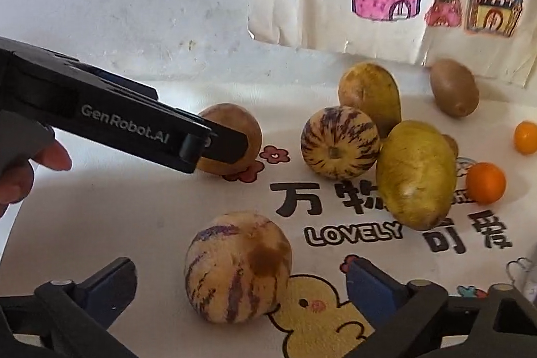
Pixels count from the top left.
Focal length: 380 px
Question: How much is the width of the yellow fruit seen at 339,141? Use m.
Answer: 0.052

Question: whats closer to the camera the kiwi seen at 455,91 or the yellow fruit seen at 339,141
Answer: yellow fruit

